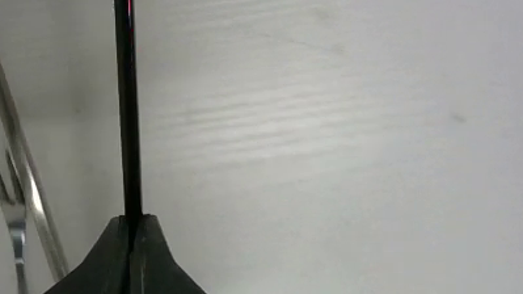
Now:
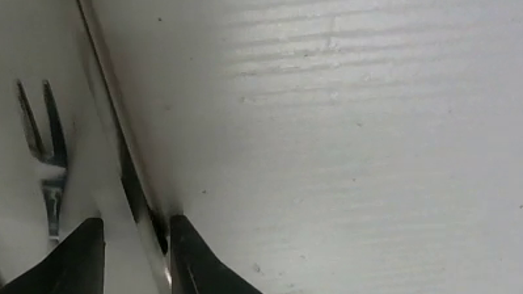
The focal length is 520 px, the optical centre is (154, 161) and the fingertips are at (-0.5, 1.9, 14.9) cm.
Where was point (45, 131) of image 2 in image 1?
[9, 186]
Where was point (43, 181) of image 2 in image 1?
[9, 224]
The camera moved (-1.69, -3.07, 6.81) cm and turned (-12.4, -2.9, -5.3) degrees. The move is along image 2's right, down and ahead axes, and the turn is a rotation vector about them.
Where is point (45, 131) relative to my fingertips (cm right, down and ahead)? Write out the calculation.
Match in image 1: (9, 186)
Lens distortion: small
Without the rotation = (9, 186) rotated by (12.4, 2.9, 5.3) degrees = (39, 61)
Shift in y = 61 - 131 = -70 px
Pixels from centre = 61 - 161 = -100 px
Depth = (focal length * move down - pixels from centre * move ahead) / shift = (520 * (-3.07) - (-100) * 6.81) / (-70) = (-1596.4 - (-681)) / (-70) = -915.4 / (-70) = 13.1 cm
Right of the camera = (x - centre x) * depth / focal length = (45 - 154) * 13.1 / 520 = -2.7 cm
Down from the camera = (y - centre y) * depth / focal length = (131 - 161) * 13.1 / 520 = -0.8 cm
Offset = (right, down, depth) - fingertips = (-2.7, -0.8, 13.1) - (-0.5, 1.9, 14.9) = (-2.2, -2.7, -1.8) cm
Between the fingers? no
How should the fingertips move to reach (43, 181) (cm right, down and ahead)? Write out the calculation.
Match in image 1: (9, 224)
Lens distortion: small
Without the rotation = (9, 224) rotated by (12.4, 2.9, 5.3) degrees = (37, 99)
Shift in y = 99 - 181 = -82 px
Pixels from centre = 99 - 161 = -62 px
Depth = (focal length * move down - pixels from centre * move ahead) / shift = (520 * (-3.07) - (-62) * 6.81) / (-82) = (-1596.4 - (-422.22)) / (-82) = -1174.18 / (-82) = 14.3 cm
Right of the camera = (x - centre x) * depth / focal length = (43 - 154) * 14.3 / 520 = -3.1 cm
Down from the camera = (y - centre y) * depth / focal length = (181 - 161) * 14.3 / 520 = 0.6 cm
Offset = (right, down, depth) - fingertips = (-3.1, 0.6, 14.3) - (-0.5, 1.9, 14.9) = (-2.6, -1.3, -0.6) cm
Between the fingers? maybe
